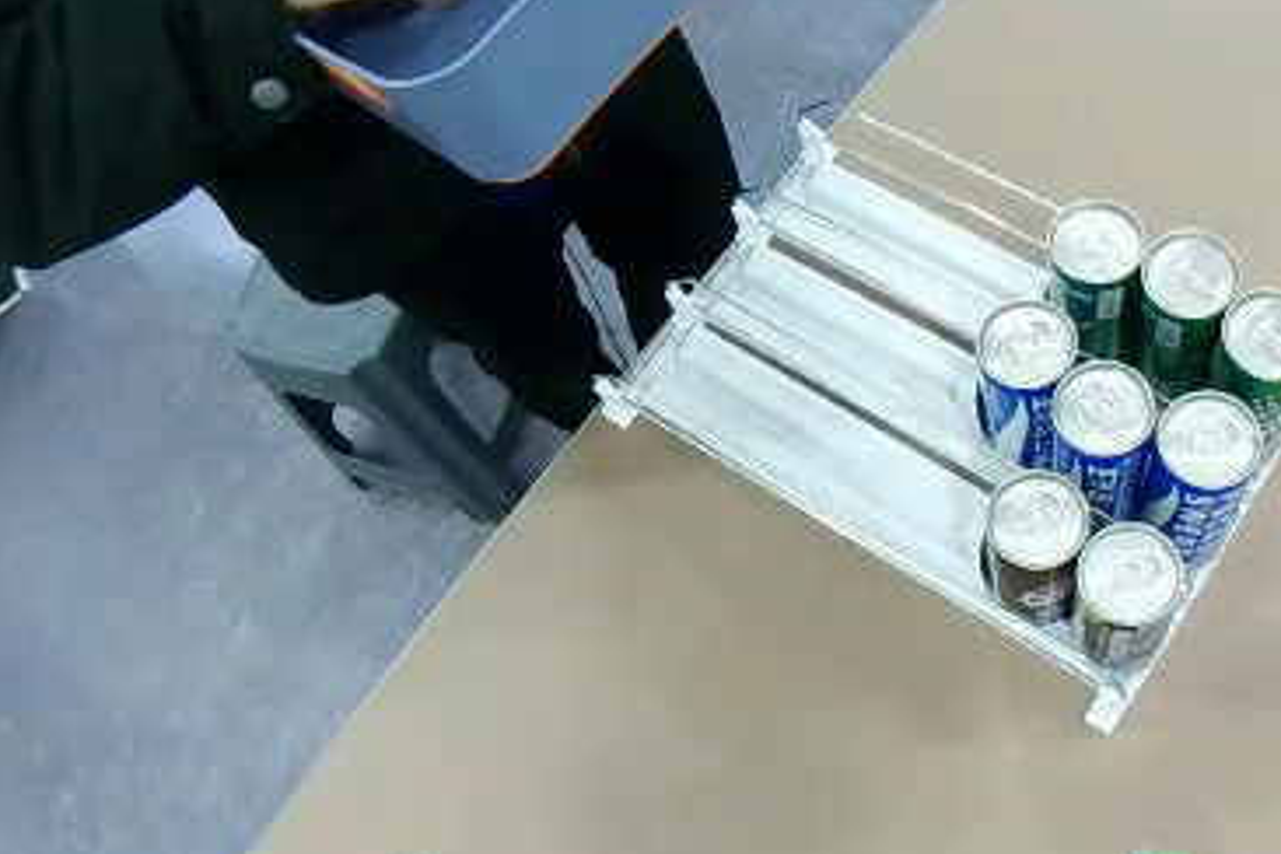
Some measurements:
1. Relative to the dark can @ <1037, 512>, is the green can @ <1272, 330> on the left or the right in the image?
right
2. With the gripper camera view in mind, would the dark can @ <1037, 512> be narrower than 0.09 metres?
yes
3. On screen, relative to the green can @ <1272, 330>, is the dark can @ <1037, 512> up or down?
down
